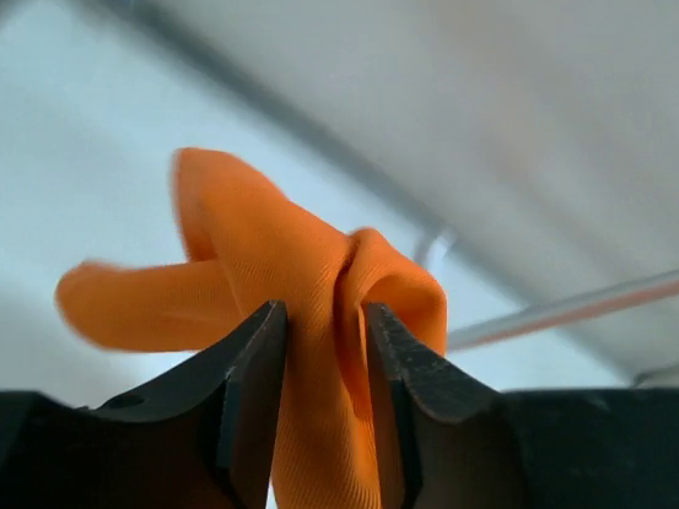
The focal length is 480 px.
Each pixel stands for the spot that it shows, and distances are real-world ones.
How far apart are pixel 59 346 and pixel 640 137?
2.059ft

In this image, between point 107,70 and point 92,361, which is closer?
point 92,361

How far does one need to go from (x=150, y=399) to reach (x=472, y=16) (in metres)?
0.508

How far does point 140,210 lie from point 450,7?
369 millimetres

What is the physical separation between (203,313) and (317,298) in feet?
0.209

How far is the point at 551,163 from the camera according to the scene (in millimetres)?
600

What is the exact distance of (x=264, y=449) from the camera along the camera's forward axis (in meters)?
0.120

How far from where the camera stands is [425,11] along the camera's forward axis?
486 mm

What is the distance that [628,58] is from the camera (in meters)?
0.474

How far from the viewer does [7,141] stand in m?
0.429

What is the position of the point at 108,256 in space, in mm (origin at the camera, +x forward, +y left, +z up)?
(441, 212, -2)

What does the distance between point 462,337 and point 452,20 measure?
333mm

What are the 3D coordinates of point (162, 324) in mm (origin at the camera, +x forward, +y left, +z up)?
(193, 71, -28)

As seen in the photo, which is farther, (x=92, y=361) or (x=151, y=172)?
(x=151, y=172)

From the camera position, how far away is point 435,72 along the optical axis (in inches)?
21.20

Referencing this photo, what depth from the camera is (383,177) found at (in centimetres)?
68.7

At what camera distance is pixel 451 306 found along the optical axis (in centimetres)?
68.9

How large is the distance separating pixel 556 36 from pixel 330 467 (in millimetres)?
489

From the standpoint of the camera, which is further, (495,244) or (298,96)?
(495,244)

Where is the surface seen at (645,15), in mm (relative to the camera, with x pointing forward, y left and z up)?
(439, -283, 221)

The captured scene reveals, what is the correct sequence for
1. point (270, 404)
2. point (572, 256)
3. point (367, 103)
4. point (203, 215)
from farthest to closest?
point (572, 256)
point (367, 103)
point (203, 215)
point (270, 404)

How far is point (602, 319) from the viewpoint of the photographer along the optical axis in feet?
2.727

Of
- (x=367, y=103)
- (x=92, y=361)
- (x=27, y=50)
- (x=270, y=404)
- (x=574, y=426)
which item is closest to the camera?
(x=574, y=426)
